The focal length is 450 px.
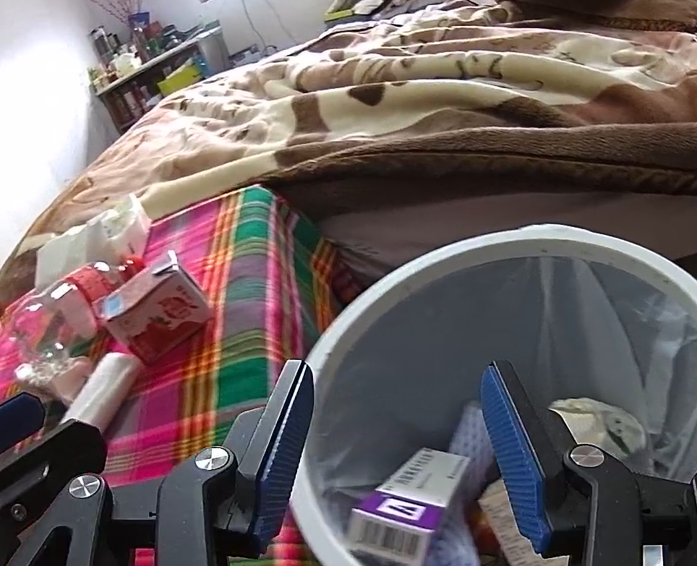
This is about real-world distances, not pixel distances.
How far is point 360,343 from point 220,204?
0.284 metres

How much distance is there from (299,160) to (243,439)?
560 mm

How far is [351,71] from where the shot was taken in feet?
2.669

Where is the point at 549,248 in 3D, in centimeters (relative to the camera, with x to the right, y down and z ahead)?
(12.7, -2.1, 26.2)

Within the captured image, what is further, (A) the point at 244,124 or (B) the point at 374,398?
(A) the point at 244,124

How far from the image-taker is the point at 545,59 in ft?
1.861

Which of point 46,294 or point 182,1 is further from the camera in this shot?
point 182,1

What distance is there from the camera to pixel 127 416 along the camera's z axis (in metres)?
0.279

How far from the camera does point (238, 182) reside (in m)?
0.639

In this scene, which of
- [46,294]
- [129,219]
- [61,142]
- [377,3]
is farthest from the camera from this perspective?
[377,3]

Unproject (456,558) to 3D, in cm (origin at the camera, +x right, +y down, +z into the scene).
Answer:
(4.8, 13.1, 17.8)

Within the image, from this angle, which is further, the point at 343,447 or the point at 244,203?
the point at 244,203

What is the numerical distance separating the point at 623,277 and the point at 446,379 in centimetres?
13.9

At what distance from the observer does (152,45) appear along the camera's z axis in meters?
2.211

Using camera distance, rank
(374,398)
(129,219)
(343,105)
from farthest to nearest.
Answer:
(343,105), (129,219), (374,398)

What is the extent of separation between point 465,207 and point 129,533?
19.40 inches

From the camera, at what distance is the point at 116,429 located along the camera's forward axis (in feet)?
0.895

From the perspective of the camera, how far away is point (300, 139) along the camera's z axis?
0.714m

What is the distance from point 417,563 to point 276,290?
0.768ft

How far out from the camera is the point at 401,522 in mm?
172

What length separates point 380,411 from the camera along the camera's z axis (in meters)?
0.282

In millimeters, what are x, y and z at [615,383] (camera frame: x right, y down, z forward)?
(187, 74, 270)

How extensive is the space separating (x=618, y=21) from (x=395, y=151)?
27.35 inches
